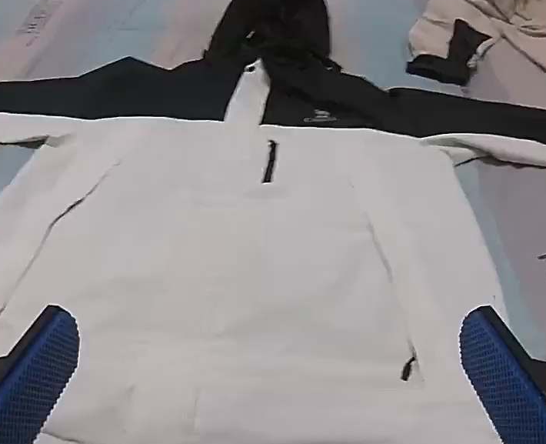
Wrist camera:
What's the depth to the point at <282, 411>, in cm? The point at <282, 411> has a depth from the camera of 36.4 cm.
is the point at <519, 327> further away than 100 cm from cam Nope
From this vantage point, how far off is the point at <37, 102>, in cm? The point at <37, 102> sits 73.7 cm from the camera.
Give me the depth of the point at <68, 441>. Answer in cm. The point at <68, 441> is at a depth of 33.8 cm.
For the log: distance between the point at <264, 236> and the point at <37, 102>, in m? The point at <264, 236> and the point at <37, 102> sit about 0.515 m from each other.
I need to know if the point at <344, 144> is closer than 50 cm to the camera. Nope
